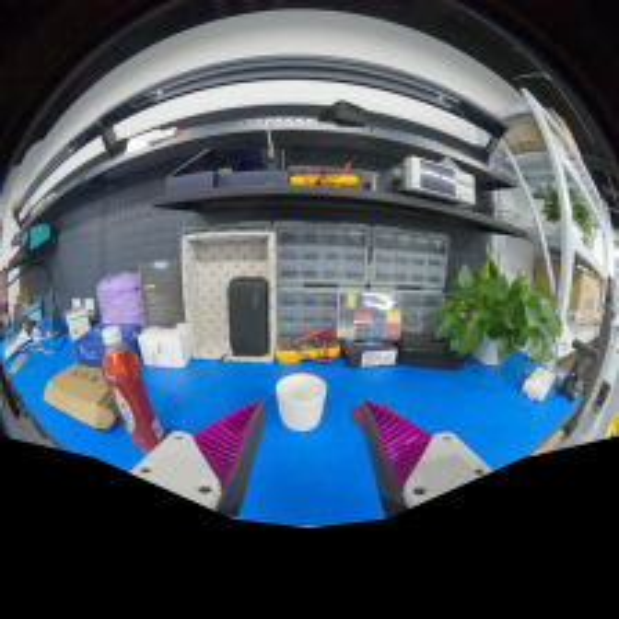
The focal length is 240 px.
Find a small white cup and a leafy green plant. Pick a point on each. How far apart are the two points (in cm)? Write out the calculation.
Small white cup: pixel (305, 388), depth ≈ 43.8 cm
Leafy green plant: pixel (515, 313), depth ≈ 43.5 cm
Gap across the image ≈ 53.9 cm
Depth gap = 43.8 - 43.5 = 0.3 cm
Distance = √(gap across the image² + depth gap²) = √(53.9² + 0.3²) = 53.9 cm
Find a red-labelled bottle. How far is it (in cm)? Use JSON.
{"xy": [120, 368], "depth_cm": 24.2}
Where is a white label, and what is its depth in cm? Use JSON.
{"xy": [371, 357], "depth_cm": 63.2}
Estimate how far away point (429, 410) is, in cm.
43.9
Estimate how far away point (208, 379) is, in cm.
54.2
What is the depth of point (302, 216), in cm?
79.0
